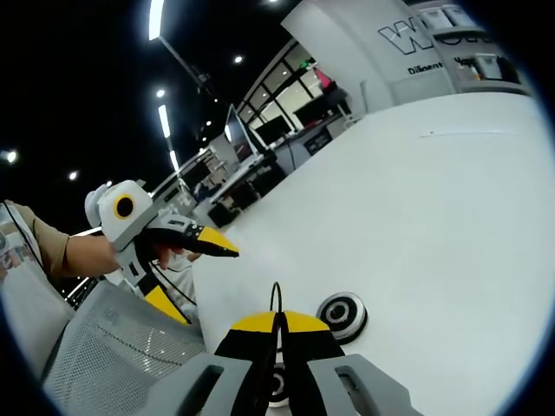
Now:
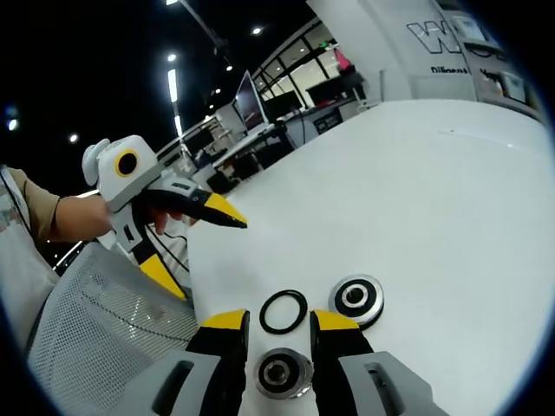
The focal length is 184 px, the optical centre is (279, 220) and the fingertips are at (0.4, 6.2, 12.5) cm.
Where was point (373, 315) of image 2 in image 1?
[354, 329]
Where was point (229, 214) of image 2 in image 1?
[220, 245]
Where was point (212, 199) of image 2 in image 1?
[204, 233]
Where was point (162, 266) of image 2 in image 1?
[165, 297]
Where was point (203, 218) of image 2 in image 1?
[201, 251]
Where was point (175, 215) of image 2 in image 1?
[176, 250]
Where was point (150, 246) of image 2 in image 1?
[154, 280]
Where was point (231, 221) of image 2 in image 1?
[224, 251]
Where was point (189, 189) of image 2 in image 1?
[183, 225]
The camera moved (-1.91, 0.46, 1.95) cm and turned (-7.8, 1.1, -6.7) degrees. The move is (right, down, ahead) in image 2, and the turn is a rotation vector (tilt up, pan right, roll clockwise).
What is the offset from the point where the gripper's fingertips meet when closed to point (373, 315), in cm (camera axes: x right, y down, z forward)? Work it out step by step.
Match in image 1: (354, 329)
Lens distortion: too large to triangulate
Depth ≈ 10.2 cm
Right of the camera ≈ 6.4 cm
Down from the camera ≈ 6.6 cm
From the fingertips = (right, down, depth) − fingertips = (6.4, 6.6, 10.2) − (0.4, 6.2, 12.5) = (6.0, 0.4, -2.3) cm
Between the fingers? no
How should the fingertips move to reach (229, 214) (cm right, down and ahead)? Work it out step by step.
Match in image 1: (220, 245)
Lens distortion: too large to triangulate
Depth ≈ 17.1 cm
Right of the camera ≈ -4.8 cm
Down from the camera ≈ -0.5 cm
From the fingertips = (right, down, depth) − fingertips = (-4.8, -0.5, 17.1) − (0.4, 6.2, 12.5) = (-5.2, -6.7, 4.6) cm
Between the fingers? no
